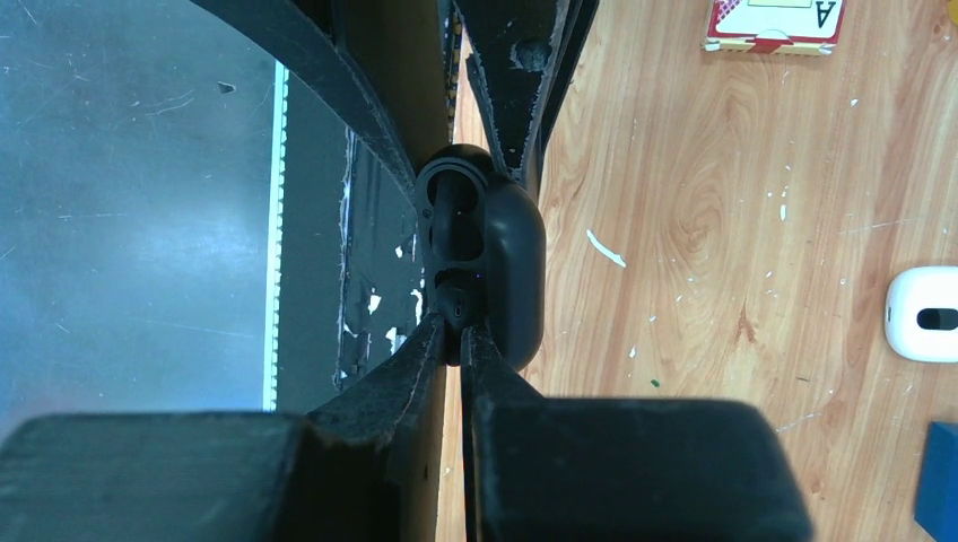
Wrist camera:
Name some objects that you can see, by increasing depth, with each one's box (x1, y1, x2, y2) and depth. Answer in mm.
1. playing card box: [703, 0, 845, 55], 258 mm
2. white earbud case: [885, 266, 958, 362], 261 mm

